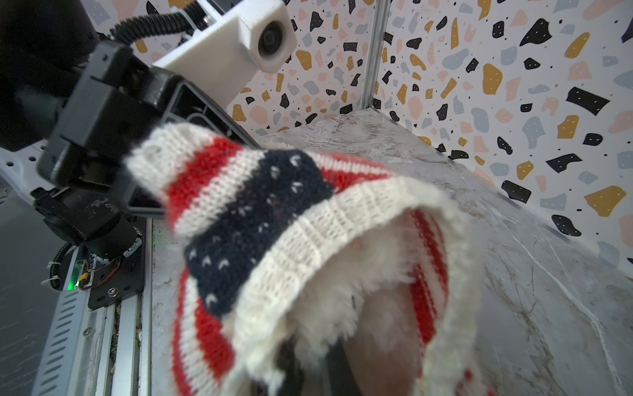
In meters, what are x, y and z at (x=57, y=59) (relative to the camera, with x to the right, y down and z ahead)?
(-0.142, -0.071, 0.125)

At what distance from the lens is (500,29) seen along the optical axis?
455 mm

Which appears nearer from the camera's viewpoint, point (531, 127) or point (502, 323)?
point (502, 323)

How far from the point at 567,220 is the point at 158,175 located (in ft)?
2.229

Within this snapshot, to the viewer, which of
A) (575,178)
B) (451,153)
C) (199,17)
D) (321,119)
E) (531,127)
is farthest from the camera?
(321,119)

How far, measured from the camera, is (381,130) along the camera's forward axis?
70.0 centimetres

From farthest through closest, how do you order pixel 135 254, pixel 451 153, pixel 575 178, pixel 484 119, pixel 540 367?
pixel 451 153, pixel 484 119, pixel 575 178, pixel 135 254, pixel 540 367

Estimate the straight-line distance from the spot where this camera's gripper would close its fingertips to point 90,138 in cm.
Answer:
12.0

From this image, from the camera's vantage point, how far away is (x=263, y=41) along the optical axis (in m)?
0.141

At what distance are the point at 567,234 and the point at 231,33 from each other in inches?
26.39

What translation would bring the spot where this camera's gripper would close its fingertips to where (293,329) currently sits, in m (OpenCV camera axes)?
(-0.004, -0.012, -0.025)

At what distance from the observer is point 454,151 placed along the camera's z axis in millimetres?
616

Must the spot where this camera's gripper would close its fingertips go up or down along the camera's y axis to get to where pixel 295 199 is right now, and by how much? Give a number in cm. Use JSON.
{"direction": "up", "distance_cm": 4.9}

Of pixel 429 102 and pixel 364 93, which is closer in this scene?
pixel 429 102

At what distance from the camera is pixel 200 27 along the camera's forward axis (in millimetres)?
142

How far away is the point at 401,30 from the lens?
2.133 feet

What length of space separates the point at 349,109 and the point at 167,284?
2.492ft

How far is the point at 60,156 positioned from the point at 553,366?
0.517 meters

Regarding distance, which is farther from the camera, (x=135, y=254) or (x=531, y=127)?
(x=531, y=127)

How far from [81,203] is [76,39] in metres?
0.263

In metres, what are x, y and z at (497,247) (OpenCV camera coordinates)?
(0.346, 0.090, 0.412)

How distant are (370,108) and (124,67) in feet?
2.613

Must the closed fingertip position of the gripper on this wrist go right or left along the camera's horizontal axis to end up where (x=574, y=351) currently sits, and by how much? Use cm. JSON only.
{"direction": "right", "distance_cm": 35.9}

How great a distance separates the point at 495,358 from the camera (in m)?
0.297

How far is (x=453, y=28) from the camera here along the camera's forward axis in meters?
0.530

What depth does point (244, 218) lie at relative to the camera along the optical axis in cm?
6.6

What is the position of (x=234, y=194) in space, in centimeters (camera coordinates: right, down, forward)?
(-2.3, 0.0, 6.8)
